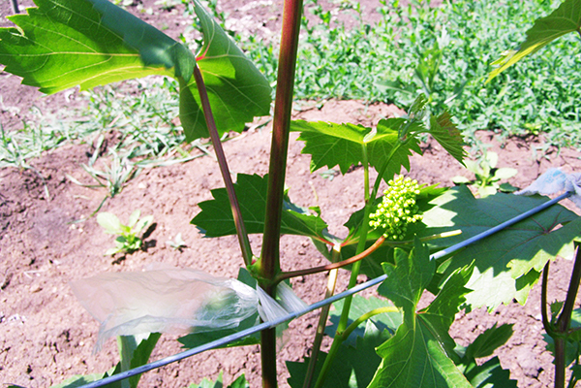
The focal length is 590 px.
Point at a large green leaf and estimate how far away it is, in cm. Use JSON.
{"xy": [254, 211], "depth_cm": 35.3}
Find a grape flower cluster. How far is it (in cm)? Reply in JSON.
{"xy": [397, 208], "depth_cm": 30.9}
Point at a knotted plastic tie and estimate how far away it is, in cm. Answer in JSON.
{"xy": [175, 303], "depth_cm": 31.7}
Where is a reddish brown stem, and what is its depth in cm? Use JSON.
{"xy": [223, 167], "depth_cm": 32.6}
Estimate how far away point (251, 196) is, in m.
0.350
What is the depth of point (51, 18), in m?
0.298
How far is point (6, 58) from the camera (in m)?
0.302
